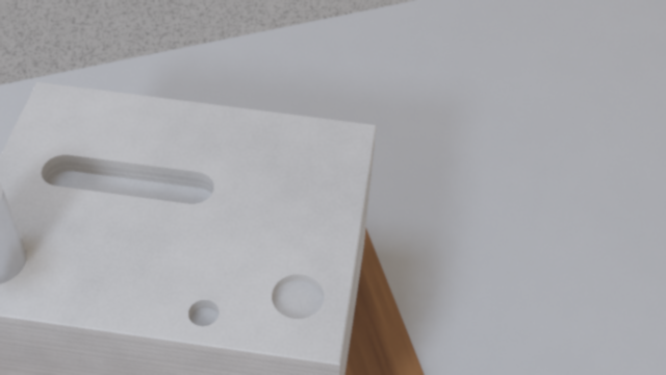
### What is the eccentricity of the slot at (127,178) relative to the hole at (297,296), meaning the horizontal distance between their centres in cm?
8

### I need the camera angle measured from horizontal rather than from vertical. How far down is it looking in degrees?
51

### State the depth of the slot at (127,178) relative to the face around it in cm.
1

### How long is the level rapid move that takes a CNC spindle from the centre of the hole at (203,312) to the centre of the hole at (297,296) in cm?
3

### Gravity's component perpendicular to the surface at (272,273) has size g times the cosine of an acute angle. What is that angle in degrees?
0

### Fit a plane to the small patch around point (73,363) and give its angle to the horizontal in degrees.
90

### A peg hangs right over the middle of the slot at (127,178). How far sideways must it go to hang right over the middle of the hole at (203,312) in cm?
6

